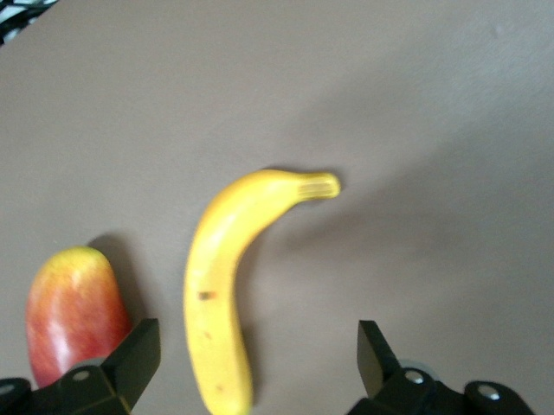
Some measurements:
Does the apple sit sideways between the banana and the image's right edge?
No
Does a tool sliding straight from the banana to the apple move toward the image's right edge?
No
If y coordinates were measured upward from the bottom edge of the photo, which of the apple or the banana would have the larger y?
The banana
